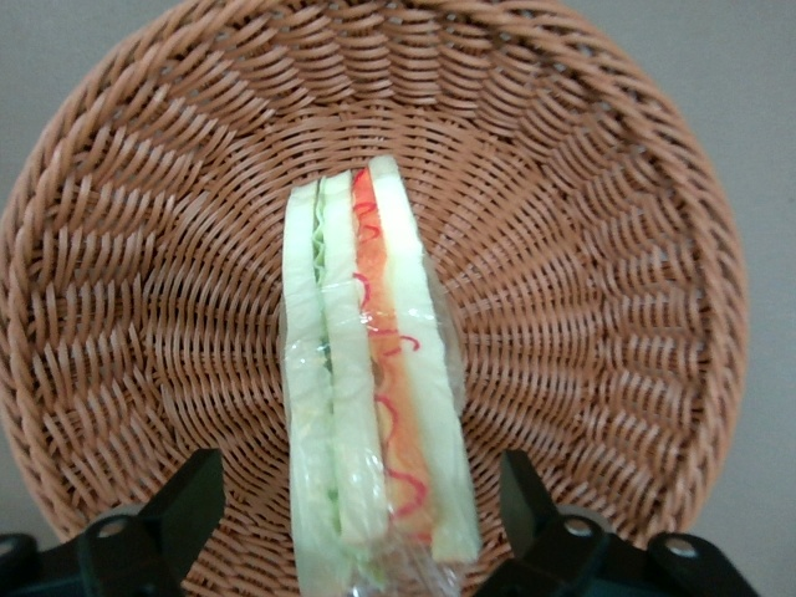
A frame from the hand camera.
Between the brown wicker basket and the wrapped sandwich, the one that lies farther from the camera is the brown wicker basket.
